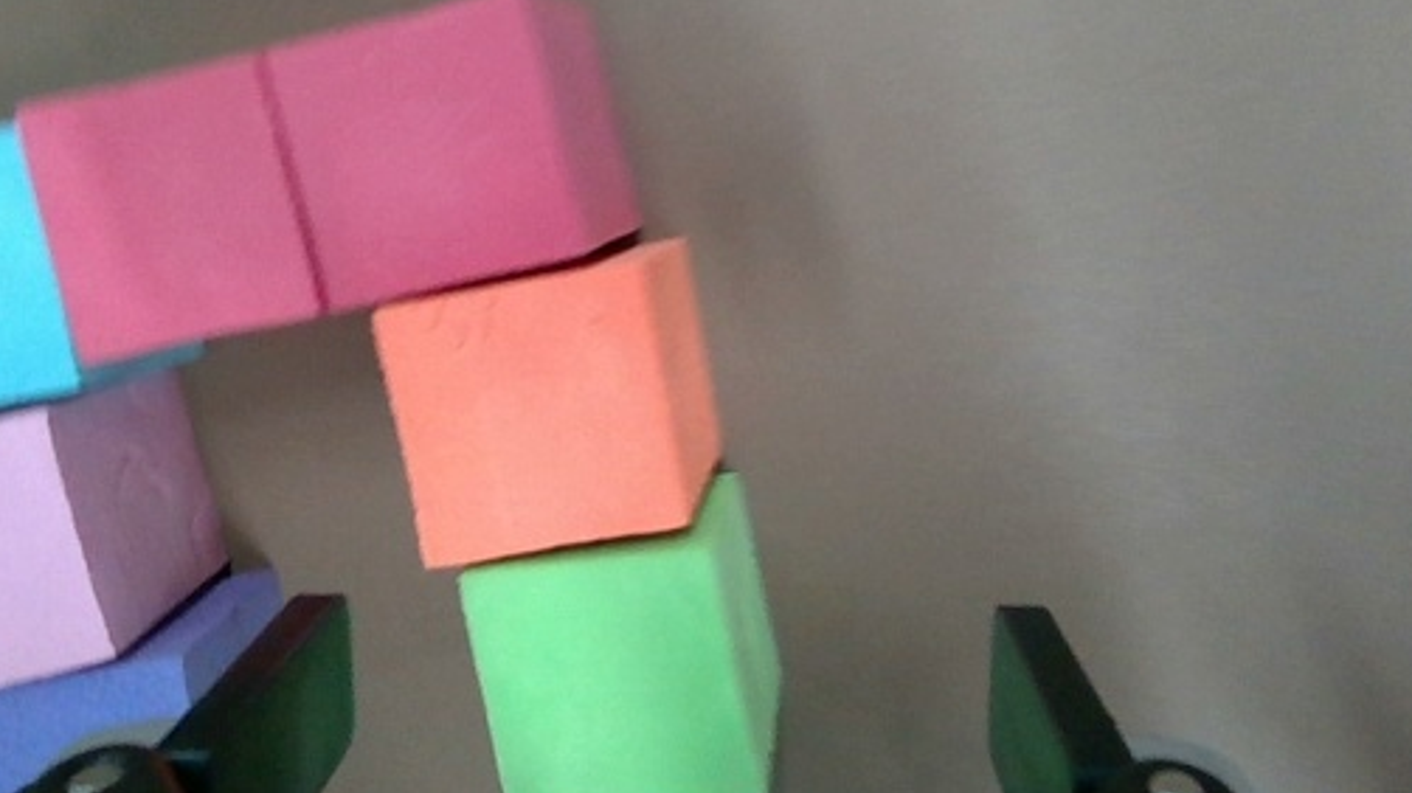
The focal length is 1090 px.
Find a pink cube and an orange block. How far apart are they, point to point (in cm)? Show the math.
Pink cube: at (161, 181), depth: about 23.6 cm
Orange block: at (549, 392), depth: about 23.5 cm
Gap in the image plane: about 9.7 cm
Depth gap = 23.6 - 23.5 = 0.1 cm
Straight-line distance = sqrt(gap in the image plane^2 + depth gap^2) = sqrt(9.7^2 + 0.1^2) = 9.7 cm
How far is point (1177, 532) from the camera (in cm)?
28.4
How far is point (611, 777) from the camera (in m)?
0.239
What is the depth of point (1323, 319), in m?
0.276
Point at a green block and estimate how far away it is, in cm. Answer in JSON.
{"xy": [625, 656], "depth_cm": 23.7}
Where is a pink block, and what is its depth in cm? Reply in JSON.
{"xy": [12, 546], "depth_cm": 24.4}
